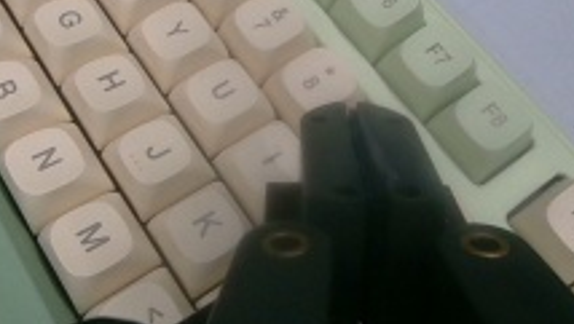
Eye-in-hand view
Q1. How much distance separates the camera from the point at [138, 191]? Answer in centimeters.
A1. 11.6 cm.

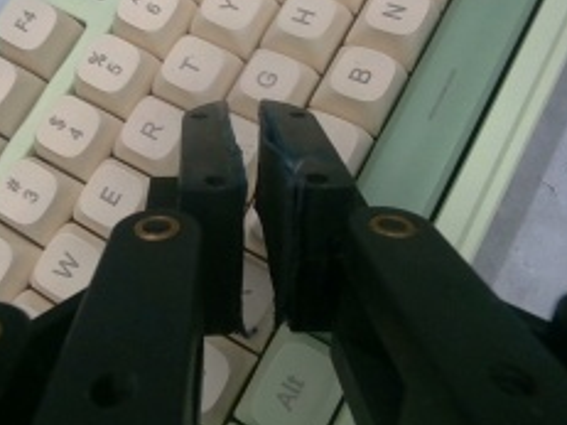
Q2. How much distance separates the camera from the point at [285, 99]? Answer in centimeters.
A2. 12.4 cm.

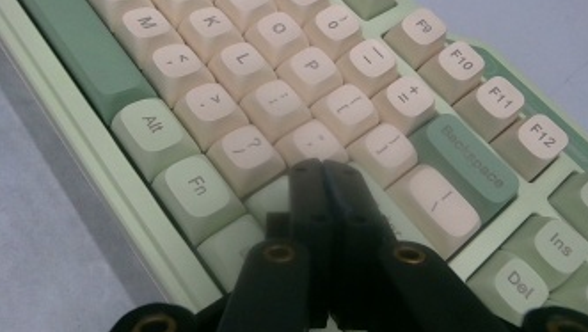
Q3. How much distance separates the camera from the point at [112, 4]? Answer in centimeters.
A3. 13.0 cm.

